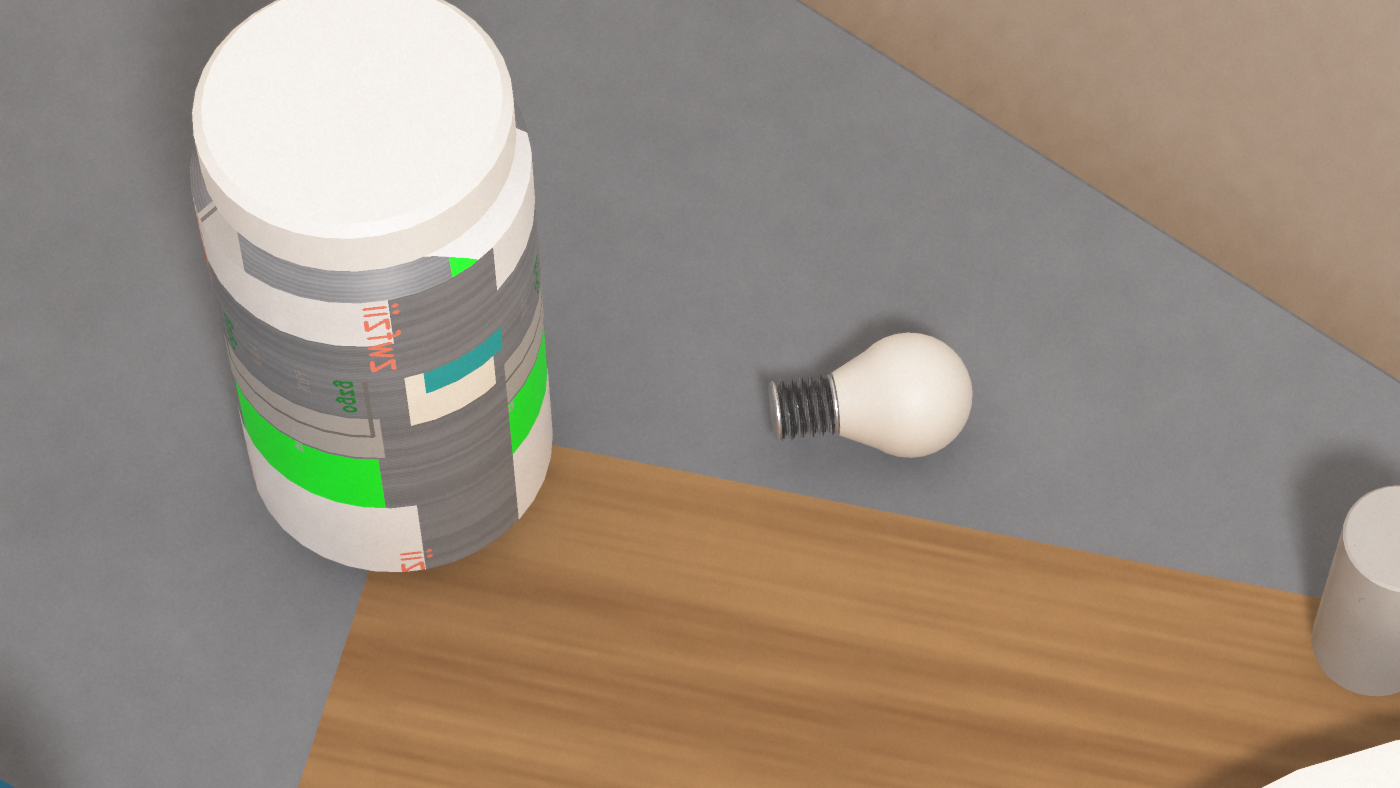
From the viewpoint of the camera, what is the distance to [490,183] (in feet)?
2.22

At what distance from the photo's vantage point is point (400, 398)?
710 millimetres

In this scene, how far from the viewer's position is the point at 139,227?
2.709 feet

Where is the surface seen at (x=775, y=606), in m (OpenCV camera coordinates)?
(0.017, 0.047, 0.771)

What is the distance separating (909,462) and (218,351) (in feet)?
0.53

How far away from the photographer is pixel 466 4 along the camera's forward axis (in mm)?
861

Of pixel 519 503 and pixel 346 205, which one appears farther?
pixel 519 503

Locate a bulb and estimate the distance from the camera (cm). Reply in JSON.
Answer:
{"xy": [882, 398], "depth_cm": 77.1}

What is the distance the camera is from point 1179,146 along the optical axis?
4.761 feet

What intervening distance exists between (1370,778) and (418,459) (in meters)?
0.21

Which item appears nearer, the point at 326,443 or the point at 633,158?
the point at 326,443

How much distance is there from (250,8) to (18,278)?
9.3cm

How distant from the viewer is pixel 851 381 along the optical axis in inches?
30.52

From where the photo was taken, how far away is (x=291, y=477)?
0.75m

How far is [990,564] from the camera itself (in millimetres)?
776

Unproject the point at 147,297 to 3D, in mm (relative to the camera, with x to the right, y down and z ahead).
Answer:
(-128, -22, 815)

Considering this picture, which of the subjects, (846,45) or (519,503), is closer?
(519,503)

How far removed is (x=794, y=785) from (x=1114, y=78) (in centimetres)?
74.8
